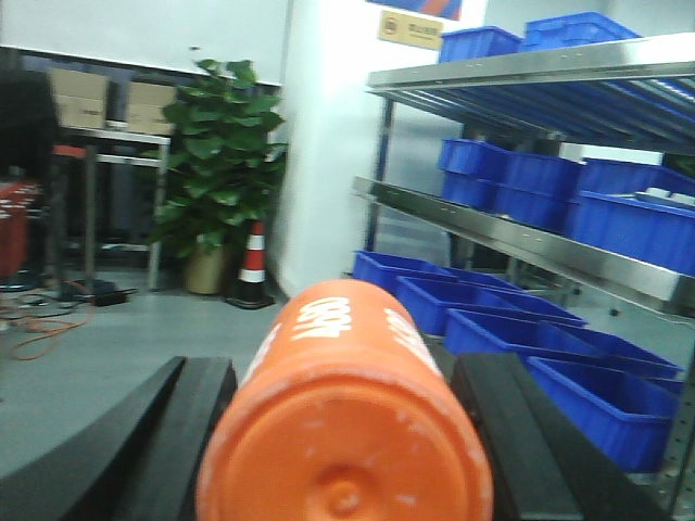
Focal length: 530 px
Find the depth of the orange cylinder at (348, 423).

roughly 3.2 in

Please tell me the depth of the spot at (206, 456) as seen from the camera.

roughly 3.2 in

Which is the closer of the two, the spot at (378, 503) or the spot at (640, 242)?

the spot at (378, 503)

